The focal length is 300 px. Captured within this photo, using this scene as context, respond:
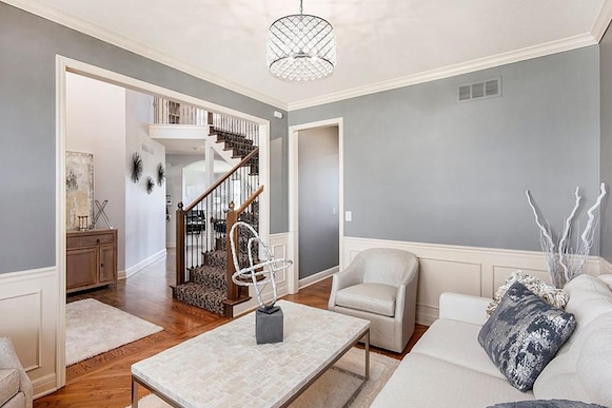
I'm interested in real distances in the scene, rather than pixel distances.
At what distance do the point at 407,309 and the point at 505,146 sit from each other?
1835 mm

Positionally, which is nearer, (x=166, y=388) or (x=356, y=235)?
(x=166, y=388)

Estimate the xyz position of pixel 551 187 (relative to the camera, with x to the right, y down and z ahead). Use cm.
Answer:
(220, -15, 272)

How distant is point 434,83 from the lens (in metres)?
3.30

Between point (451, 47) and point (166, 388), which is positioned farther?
point (451, 47)

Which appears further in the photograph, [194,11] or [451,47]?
[451,47]

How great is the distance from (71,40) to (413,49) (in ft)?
9.24

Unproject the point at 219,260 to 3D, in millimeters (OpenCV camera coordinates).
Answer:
(-1245, 818, 4389)

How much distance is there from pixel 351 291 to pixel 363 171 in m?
1.58

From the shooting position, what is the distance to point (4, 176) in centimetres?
200

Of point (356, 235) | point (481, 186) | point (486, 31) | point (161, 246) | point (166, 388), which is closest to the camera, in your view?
point (166, 388)

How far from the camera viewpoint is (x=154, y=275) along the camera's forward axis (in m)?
5.45

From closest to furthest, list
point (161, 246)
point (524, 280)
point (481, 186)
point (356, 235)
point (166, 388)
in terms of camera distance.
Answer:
point (166, 388)
point (524, 280)
point (481, 186)
point (356, 235)
point (161, 246)

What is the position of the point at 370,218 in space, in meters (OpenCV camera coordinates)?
(0.80, 0.18, 3.76)

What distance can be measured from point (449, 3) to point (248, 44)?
1.62 metres

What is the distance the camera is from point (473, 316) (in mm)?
2136

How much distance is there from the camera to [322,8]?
7.09 ft

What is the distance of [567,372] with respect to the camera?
1201mm

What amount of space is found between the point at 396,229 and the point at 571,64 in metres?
2.17

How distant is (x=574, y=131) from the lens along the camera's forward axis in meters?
2.62

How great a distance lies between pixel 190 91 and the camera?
3154mm

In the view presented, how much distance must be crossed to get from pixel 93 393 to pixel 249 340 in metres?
1.31

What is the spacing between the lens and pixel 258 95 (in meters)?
3.91
